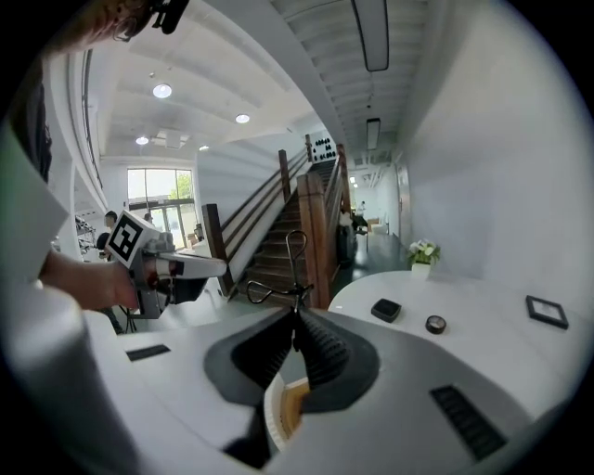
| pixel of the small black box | (385,309) |
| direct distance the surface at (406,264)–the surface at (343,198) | 1.67 m |
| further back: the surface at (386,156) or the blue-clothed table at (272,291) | not found |
